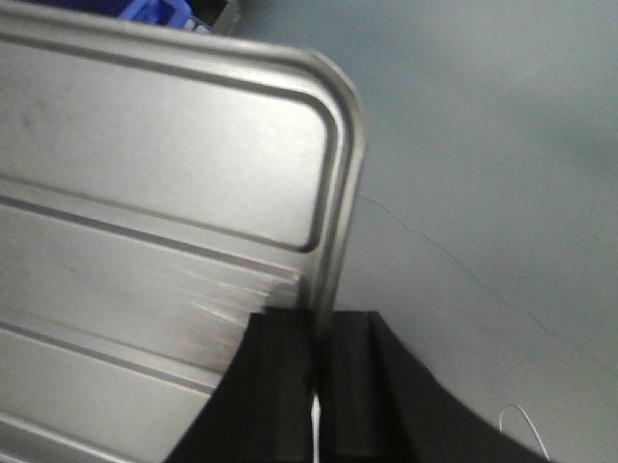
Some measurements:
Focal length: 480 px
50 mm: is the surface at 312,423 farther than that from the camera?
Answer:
Yes.
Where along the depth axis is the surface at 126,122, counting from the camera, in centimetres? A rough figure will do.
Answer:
It's roughly 12 cm from the lens.
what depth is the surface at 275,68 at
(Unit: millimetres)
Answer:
106 mm or so.
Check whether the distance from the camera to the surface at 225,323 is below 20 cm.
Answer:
Yes.
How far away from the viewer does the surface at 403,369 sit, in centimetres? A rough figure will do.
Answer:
8 cm.
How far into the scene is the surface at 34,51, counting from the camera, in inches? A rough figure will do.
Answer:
5 in or so.
